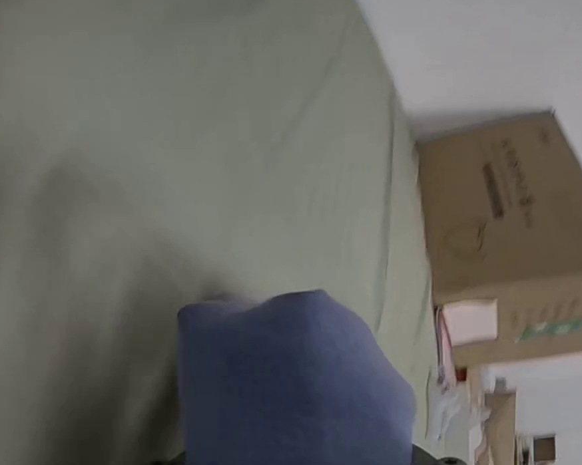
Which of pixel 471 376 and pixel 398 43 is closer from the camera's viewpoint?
pixel 398 43

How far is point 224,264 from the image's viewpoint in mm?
195

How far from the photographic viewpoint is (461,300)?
2.776 ft

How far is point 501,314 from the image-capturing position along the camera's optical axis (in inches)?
34.10

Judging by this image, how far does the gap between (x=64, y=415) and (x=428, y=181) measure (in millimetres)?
1121

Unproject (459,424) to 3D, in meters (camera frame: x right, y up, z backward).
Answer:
(0.405, -0.448, -0.763)

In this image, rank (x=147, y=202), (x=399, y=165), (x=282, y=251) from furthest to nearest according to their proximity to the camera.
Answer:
(x=399, y=165)
(x=282, y=251)
(x=147, y=202)

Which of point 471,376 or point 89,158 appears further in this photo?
point 471,376

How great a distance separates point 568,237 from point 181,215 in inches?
36.55

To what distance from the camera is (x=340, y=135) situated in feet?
1.423

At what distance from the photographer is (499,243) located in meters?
0.851

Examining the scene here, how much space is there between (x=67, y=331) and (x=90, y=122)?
81 mm

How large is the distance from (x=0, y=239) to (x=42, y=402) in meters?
0.053

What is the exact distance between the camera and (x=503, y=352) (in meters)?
1.033

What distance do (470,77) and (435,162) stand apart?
0.955 feet

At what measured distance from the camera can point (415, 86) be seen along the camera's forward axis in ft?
3.528

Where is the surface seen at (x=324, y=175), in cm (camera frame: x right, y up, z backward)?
(3.1, 5.4, -35.6)

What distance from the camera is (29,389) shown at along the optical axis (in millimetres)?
92

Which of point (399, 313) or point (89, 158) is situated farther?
point (399, 313)

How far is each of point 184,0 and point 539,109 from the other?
1.220m

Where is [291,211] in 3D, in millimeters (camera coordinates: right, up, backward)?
(0, 16, -277)

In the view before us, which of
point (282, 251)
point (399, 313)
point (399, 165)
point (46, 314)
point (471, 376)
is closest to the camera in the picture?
point (46, 314)

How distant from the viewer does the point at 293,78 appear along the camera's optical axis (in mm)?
339
